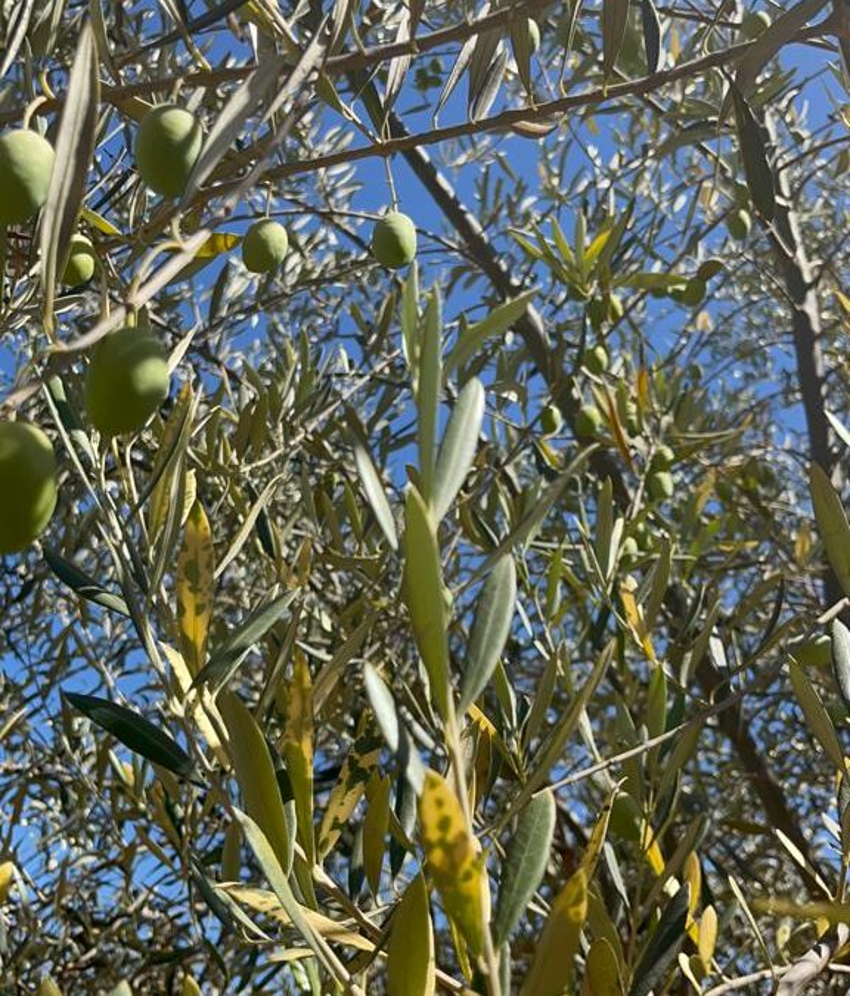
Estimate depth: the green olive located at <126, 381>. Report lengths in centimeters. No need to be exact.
37 cm
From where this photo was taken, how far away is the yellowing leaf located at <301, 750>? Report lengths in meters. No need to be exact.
0.40 m
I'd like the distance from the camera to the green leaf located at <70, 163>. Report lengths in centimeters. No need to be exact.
35 cm
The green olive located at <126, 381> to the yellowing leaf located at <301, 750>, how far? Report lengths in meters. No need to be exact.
0.10 m
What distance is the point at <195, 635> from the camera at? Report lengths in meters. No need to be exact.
0.44 m
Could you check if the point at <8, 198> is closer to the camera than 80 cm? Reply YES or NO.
YES
